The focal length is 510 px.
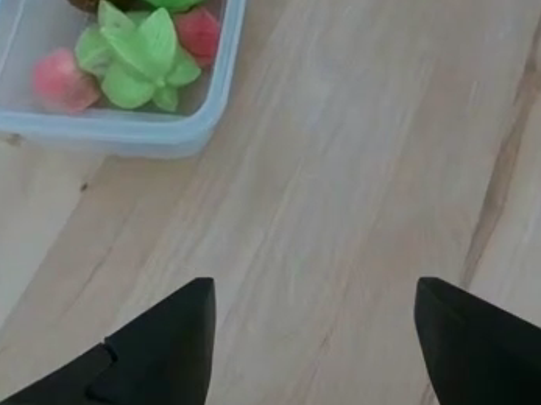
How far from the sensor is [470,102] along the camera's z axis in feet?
0.895

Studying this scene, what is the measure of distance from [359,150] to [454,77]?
0.236 ft

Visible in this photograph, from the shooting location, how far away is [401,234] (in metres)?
0.244

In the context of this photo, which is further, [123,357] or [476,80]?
[476,80]

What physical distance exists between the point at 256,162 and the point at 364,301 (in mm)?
88

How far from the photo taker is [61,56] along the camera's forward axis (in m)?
0.251

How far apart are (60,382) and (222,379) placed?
6.59 inches

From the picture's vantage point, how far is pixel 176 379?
0.076 m

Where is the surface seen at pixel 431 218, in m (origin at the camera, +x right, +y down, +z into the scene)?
(0.079, 0.008, 0.247)

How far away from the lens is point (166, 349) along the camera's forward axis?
2.81 inches

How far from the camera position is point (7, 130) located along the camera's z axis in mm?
215

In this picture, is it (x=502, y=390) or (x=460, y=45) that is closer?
(x=502, y=390)

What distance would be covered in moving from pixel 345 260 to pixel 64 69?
0.165m

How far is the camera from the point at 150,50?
235 mm

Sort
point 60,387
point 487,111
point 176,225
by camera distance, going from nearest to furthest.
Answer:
1. point 60,387
2. point 176,225
3. point 487,111

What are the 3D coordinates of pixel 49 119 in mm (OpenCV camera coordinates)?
(-94, -35, 215)

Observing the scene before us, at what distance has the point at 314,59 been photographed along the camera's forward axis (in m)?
0.286

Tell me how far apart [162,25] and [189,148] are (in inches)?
2.30

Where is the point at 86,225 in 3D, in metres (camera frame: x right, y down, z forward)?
(-0.091, 0.011, 0.250)

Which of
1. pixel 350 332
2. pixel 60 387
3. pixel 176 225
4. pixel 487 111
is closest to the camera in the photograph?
pixel 60 387

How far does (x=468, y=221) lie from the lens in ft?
0.807
